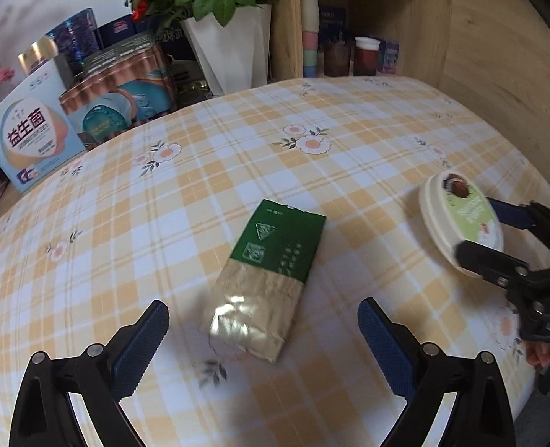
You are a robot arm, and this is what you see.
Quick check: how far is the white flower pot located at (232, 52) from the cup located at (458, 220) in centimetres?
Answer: 41.5 cm
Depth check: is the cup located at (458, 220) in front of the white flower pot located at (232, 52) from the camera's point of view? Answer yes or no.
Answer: yes
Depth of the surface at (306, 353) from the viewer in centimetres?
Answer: 12.3 cm
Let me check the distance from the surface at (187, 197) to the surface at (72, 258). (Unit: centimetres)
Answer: 13.8 cm
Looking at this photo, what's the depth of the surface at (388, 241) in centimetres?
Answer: 16.9 cm
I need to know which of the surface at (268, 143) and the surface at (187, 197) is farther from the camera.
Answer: the surface at (268, 143)
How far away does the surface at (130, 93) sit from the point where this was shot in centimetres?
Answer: 29.3 cm
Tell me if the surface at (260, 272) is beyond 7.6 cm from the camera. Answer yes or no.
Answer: yes
